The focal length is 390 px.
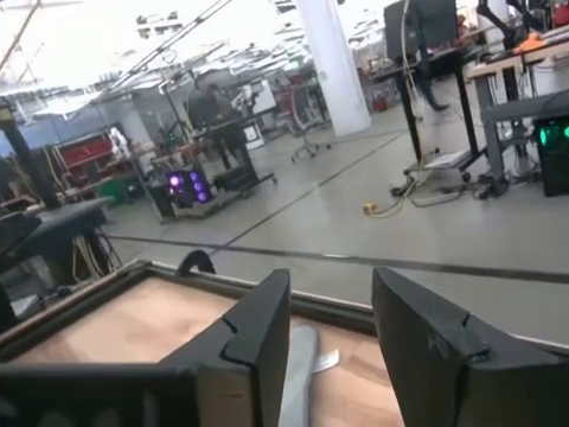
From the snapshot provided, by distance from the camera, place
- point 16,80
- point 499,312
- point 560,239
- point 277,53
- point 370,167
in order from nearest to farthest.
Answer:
point 499,312 < point 560,239 < point 370,167 < point 16,80 < point 277,53

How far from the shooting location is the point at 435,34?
2713 millimetres

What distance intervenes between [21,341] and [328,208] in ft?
9.93

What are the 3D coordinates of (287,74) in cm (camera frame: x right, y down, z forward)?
(4.9, -208.7, 576.5)

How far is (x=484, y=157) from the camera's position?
317.8 cm

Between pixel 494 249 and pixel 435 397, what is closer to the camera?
pixel 435 397

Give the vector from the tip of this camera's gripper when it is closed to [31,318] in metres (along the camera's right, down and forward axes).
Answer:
(-0.509, 0.187, 0.650)

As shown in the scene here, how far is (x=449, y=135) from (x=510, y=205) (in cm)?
175.2

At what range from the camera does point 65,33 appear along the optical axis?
4843mm

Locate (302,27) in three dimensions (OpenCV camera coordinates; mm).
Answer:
(266, -2640, 5458)

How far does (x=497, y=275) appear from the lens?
5.785ft

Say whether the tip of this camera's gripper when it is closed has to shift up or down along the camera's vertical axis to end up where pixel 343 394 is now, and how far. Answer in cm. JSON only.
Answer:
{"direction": "down", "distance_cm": 13.8}

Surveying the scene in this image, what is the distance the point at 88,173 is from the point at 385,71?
394.7 centimetres

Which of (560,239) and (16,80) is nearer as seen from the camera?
(560,239)

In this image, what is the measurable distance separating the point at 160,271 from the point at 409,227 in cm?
213.9

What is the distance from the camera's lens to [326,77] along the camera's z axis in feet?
18.01

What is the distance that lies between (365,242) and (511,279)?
1.05m

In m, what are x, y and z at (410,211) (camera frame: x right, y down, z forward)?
(0.939, -0.013, 2.831)

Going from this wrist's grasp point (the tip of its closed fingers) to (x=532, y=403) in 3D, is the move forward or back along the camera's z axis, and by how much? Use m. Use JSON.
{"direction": "back", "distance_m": 0.064}

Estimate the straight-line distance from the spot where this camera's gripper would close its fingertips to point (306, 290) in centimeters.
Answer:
225.5

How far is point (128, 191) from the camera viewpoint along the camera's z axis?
5365mm

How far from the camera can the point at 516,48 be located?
2.48 metres

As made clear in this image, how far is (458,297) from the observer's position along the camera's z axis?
67.92 inches

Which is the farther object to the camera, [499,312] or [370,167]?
[370,167]

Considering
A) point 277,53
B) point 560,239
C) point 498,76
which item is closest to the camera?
point 560,239

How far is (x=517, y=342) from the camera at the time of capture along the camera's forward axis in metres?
0.06

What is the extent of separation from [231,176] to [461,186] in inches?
114.13
